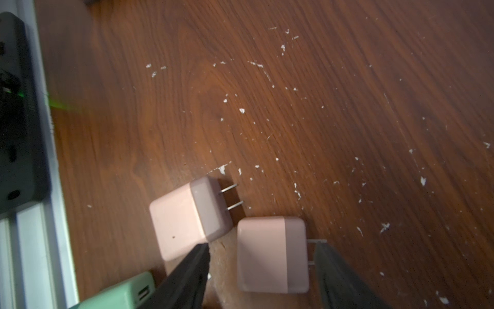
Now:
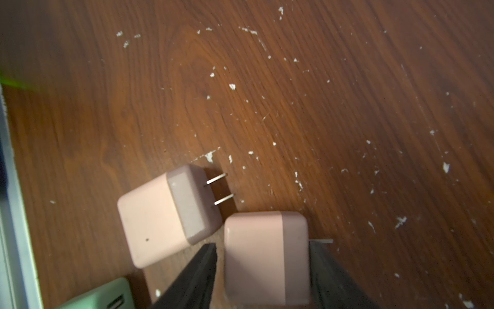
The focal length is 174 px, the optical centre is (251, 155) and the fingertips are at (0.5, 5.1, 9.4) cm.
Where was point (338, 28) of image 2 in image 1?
[331, 62]
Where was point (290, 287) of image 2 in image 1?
[292, 278]
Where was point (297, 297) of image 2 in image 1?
[297, 286]
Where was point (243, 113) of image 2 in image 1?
[250, 133]
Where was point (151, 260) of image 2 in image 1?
[176, 254]
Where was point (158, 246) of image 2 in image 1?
[182, 242]
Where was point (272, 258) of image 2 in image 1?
[276, 254]
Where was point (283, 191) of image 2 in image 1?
[284, 199]
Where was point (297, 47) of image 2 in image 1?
[296, 78]
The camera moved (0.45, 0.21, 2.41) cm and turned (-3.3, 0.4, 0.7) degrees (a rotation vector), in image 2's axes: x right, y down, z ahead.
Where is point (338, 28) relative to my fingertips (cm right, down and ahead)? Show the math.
Same point in image 1: (331, 62)
Lens distortion: small
Without the rotation = (331, 62) rotated by (3.3, -0.4, -0.7) degrees = (331, 48)
Disparity in y = 48 - 28 = 20 px
Pixels from centre = 48 - 155 = -107 px
Depth = (focal length * move down - pixels from centre * move ahead) / disparity = (174 * 0.21 - (-107) * 2.41) / 20 = (36.54 - (-257.87)) / 20 = 294.41 / 20 = 14.7 cm
Right of the camera ≈ 7.3 cm
Down from the camera ≈ -10.1 cm
From the fingertips = (right, down, depth) - fingertips = (7.3, -10.1, 14.7) - (0.5, 5.1, 9.4) = (6.8, -15.2, 5.3) cm
Between the fingers? no
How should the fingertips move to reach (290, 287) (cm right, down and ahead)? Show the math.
Same point in image 1: (292, 278)
Lens distortion: small
Without the rotation = (292, 278) rotated by (3.3, -0.4, -0.7) degrees = (291, 263)
Disparity in y = 263 - 287 = -24 px
Pixels from centre = 263 - 155 = 108 px
Depth = (focal length * move down - pixels from centre * move ahead) / disparity = (174 * 0.21 - 108 * 2.41) / (-24) = (36.54 - 260.28) / (-24) = -223.74 / (-24) = 9.3 cm
Right of the camera ≈ 2.1 cm
Down from the camera ≈ 6.6 cm
From the fingertips = (right, down, depth) - fingertips = (2.1, 6.6, 9.3) - (0.5, 5.1, 9.4) = (1.6, 1.5, -0.1) cm
Between the fingers? maybe
